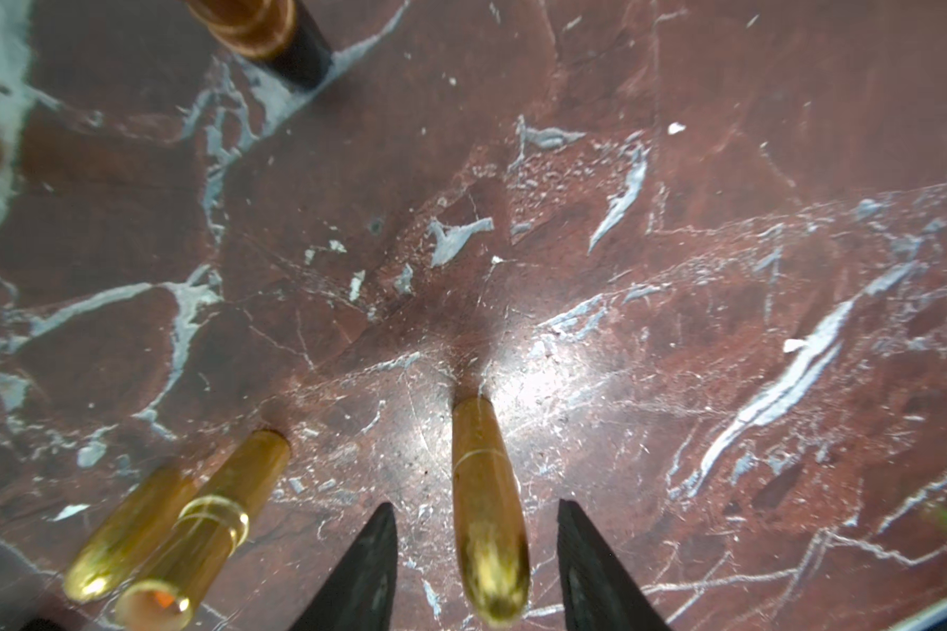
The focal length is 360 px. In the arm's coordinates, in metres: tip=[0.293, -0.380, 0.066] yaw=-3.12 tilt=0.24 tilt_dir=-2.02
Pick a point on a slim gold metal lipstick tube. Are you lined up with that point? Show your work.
Slim gold metal lipstick tube: pixel (487, 495)
Going straight down, the gripper lands at: (477, 516)
Error right in the image ≈ 0.002 m
Error up in the image ≈ 0.005 m
Image right, in the arm's axes = (cos(yaw), sin(yaw)) = (cos(-3.12), sin(-3.12)) = (-1.000, -0.022)
Image up, in the arm's axes = (-sin(yaw), cos(yaw)) = (0.022, -1.000)
Move = error right × image right + error up × image up = 0.002 × (-1.000, -0.022) + 0.005 × (0.022, -1.000) = (-0.002, -0.005) m
New position = tip + move = (0.293, -0.380) + (-0.002, -0.005) = (0.291, -0.385) m
Length of the move = √((-0.002)² + (-0.005)²) = 0.005 m
Lined up (within 0.02 m)? 0.005 < 0.02, so yes
